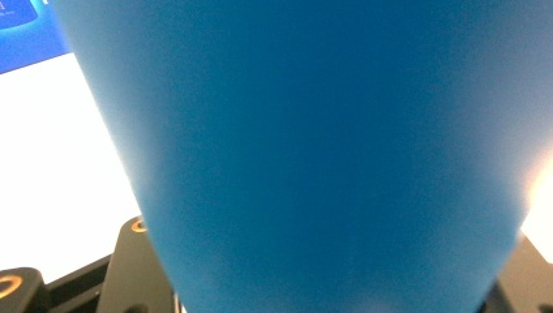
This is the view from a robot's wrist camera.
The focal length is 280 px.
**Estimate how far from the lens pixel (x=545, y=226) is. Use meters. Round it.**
Roughly 0.13 meters from the viewpoint.

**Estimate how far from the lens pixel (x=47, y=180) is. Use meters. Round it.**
Roughly 0.18 meters from the viewpoint.

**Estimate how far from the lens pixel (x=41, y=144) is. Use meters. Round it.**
Roughly 0.22 meters from the viewpoint.

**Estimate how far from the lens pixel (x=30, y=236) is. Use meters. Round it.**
Roughly 0.15 meters from the viewpoint.

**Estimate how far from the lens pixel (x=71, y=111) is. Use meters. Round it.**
Roughly 0.26 meters from the viewpoint.

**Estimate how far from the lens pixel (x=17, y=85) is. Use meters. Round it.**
Roughly 0.32 meters from the viewpoint.

